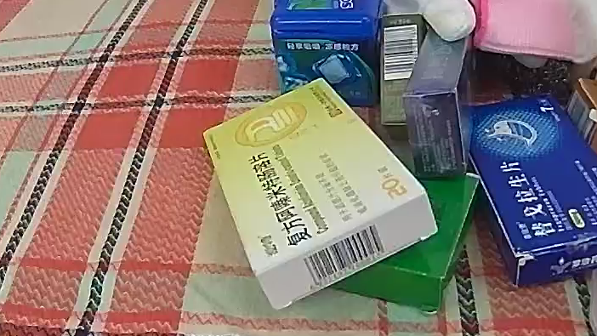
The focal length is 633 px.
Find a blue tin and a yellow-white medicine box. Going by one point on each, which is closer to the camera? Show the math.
Blue tin: at (326, 26), depth ≈ 30.4 cm
Yellow-white medicine box: at (319, 203), depth ≈ 22.5 cm
Depths: 22.5 < 30.4
Closer: yellow-white medicine box
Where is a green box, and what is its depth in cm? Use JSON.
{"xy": [415, 256], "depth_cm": 23.1}
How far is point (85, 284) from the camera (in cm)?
25.9
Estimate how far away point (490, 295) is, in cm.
23.9
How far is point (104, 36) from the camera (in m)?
0.414
